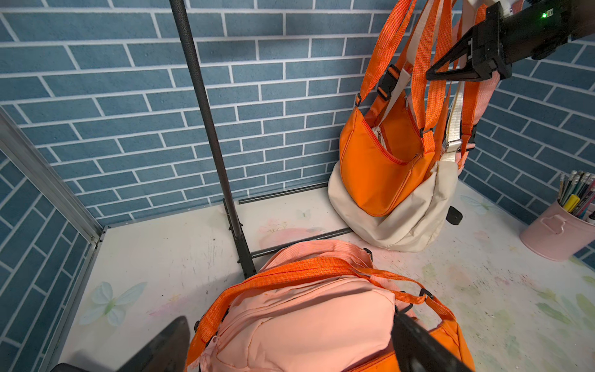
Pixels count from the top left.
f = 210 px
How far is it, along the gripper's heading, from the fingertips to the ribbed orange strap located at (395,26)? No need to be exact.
14 inches.
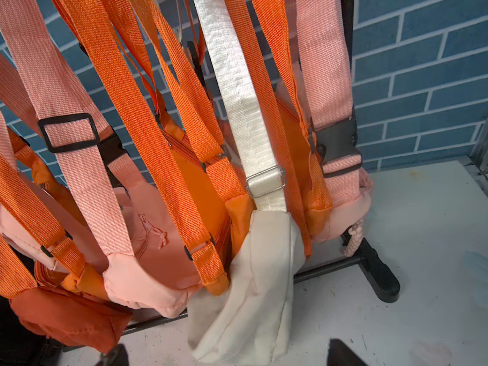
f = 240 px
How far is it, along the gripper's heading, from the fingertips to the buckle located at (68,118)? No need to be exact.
5 inches.
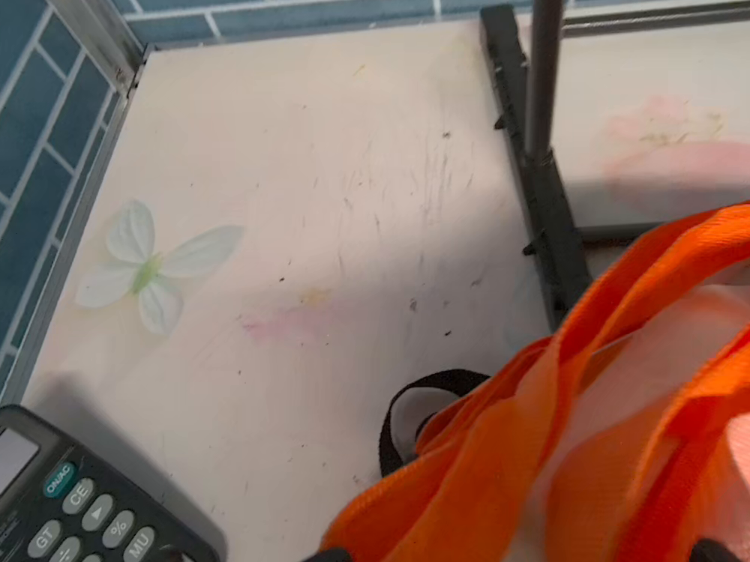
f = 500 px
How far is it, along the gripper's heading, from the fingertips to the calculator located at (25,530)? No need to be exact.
4 inches.
